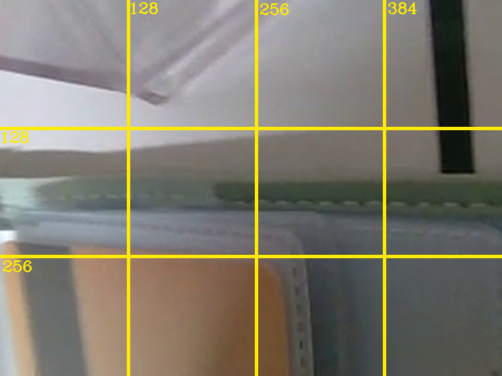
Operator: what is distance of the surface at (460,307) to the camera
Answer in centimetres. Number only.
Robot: 8.7
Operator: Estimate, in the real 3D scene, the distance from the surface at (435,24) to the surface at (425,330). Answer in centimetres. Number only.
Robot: 3.4
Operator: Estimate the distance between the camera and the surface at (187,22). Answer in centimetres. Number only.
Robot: 10.4
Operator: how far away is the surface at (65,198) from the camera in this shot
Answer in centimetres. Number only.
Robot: 12.3
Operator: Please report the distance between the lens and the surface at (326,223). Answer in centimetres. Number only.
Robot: 9.4
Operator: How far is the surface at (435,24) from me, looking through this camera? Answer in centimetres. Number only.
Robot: 8.7
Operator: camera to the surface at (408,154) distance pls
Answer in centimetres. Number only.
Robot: 9.2
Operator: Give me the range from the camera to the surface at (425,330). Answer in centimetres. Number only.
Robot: 9.0
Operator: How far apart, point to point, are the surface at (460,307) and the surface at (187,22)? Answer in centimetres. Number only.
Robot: 5.1
